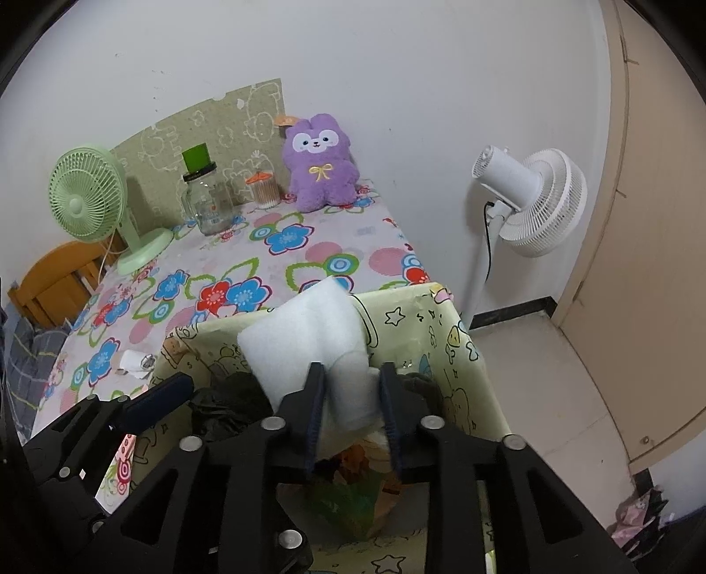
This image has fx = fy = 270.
the table at [283, 247] further from lens than the surface at [571, 261]
Format: JSON
Answer: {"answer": false}
How far is the surface at [444, 102] from where the picture was taken, in mm? Format: JSON
Answer: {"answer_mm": 492}
Need the camera-distance difference: the surface at [432, 142] minus the surface at [126, 361]. (in mm) Format: JSON
Answer: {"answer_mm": 307}
Estimate, in the real 3D scene, the distance from the table at [283, 247] to the surface at [344, 441]. (in mm) Format: JSON
Answer: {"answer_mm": 346}
